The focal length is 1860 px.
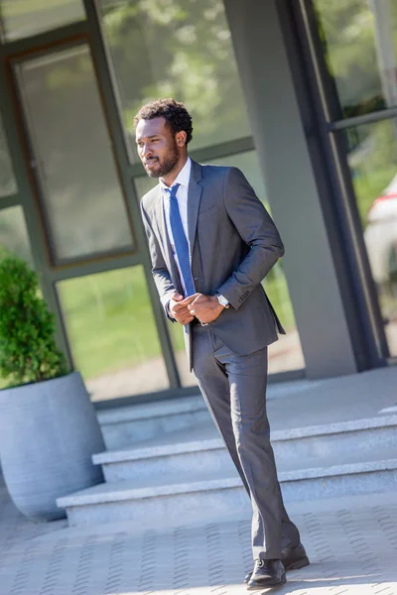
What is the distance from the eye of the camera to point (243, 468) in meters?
7.46

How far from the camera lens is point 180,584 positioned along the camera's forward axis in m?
8.46

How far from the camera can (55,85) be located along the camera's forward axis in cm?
1464

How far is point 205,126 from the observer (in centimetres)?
1362

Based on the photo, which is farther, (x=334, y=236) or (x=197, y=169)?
(x=334, y=236)

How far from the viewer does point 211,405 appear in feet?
25.6

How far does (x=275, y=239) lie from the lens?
24.4 ft

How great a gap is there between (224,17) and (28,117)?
237 centimetres

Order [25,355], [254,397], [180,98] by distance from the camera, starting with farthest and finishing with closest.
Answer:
[180,98]
[25,355]
[254,397]

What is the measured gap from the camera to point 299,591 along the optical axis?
7.44m

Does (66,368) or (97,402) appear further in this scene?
(97,402)

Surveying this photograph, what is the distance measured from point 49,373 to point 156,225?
4.12 m

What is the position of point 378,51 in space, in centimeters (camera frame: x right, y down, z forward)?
(122, -166, 1253)

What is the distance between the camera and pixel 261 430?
7.47 m

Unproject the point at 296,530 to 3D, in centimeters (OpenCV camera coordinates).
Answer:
(41, 98, 779)

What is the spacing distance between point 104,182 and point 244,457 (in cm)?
732

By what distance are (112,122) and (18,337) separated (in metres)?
3.00

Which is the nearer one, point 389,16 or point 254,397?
point 254,397

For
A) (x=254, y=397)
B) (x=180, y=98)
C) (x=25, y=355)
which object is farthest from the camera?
(x=180, y=98)

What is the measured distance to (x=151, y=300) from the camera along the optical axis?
14446 millimetres

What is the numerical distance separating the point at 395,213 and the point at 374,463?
3574 millimetres

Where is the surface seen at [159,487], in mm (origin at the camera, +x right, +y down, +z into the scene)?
(-228, 1104, 10792)

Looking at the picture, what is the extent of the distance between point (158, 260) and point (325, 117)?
16.5 ft
